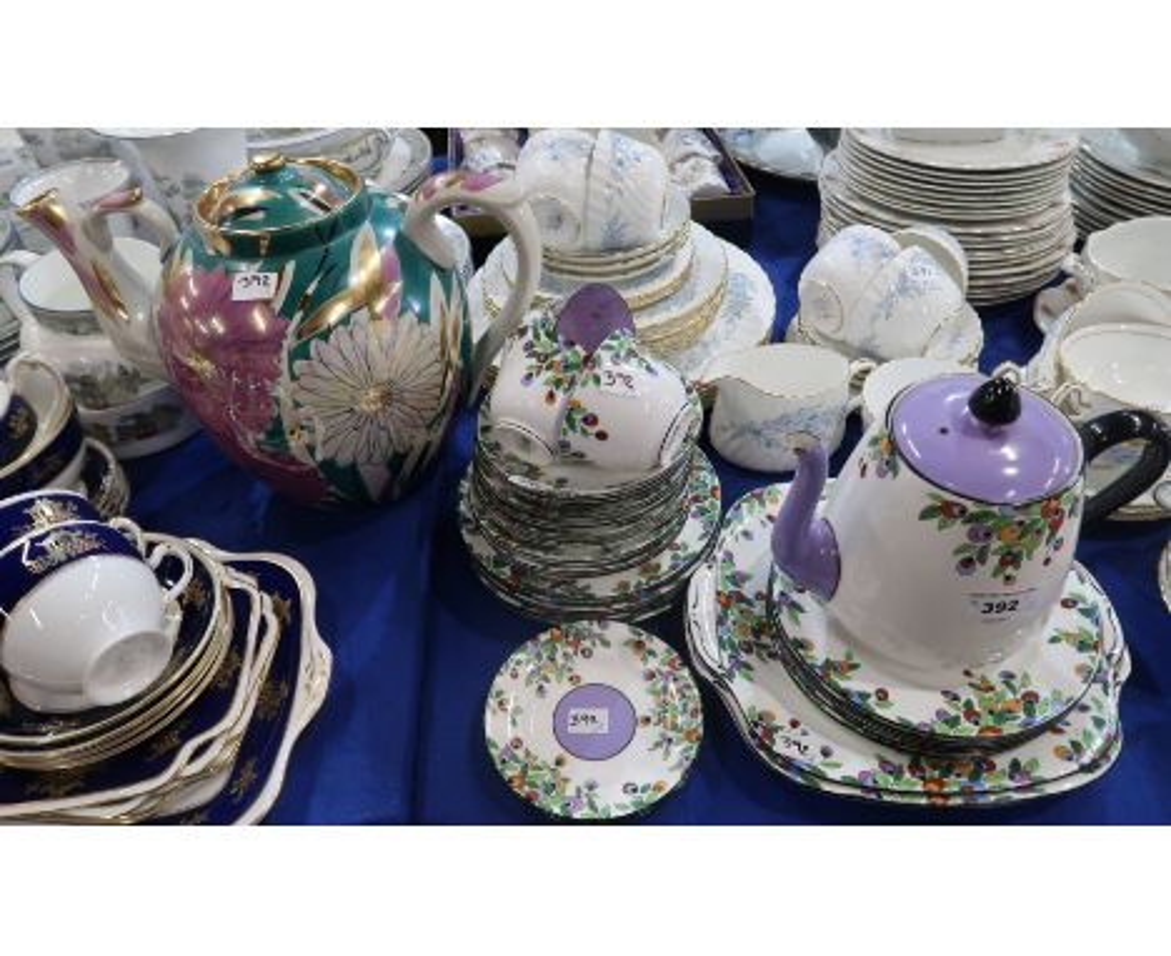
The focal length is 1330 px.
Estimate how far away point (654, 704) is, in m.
0.78
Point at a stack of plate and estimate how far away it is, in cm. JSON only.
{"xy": [889, 714], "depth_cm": 70.8}
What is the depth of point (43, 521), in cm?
68.9
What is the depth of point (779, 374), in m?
0.94
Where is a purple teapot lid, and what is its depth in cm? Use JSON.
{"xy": [984, 439], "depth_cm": 64.3}
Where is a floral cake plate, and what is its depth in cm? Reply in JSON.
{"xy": [844, 747], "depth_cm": 72.2}
